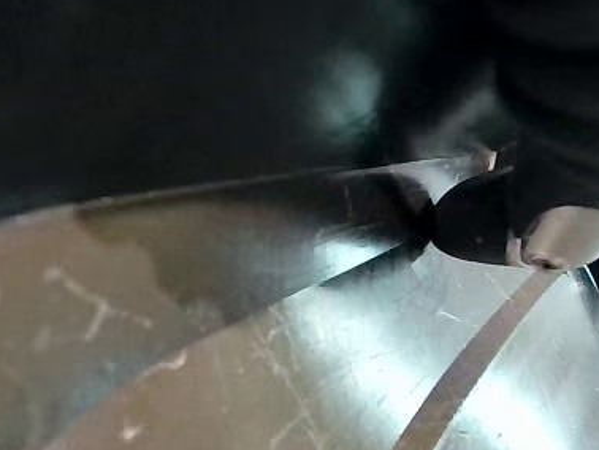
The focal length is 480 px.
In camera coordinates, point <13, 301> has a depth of 6 cm.
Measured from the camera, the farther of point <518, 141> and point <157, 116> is point <518, 141>.
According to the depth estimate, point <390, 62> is 8 cm from the camera.
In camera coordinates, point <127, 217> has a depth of 8 cm.
